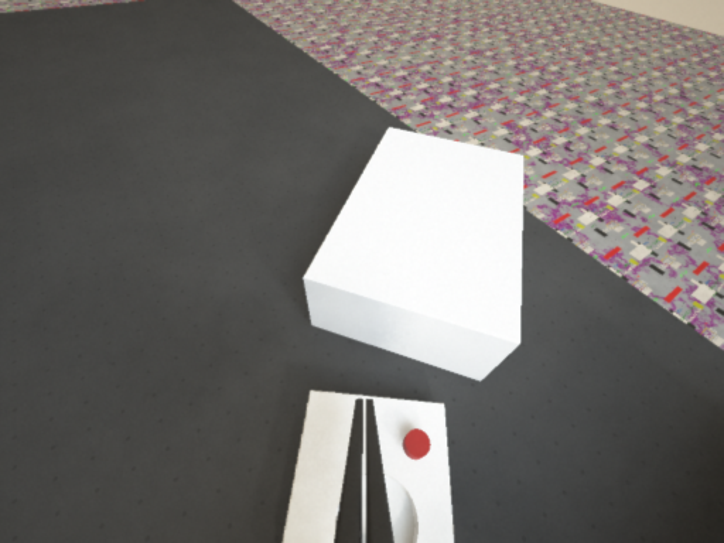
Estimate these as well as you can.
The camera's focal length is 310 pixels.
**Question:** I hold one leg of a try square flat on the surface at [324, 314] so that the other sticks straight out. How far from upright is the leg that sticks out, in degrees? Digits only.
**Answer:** 90

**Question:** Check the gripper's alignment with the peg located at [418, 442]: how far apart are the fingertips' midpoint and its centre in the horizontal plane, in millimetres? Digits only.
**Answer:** 21

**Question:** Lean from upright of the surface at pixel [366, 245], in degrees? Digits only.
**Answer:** 90

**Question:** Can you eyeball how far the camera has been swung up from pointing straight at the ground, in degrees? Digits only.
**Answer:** 38

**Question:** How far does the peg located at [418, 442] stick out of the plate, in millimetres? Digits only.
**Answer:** 7

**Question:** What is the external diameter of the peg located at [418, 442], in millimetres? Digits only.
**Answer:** 9

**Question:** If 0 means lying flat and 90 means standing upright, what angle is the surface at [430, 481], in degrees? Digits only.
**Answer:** 0

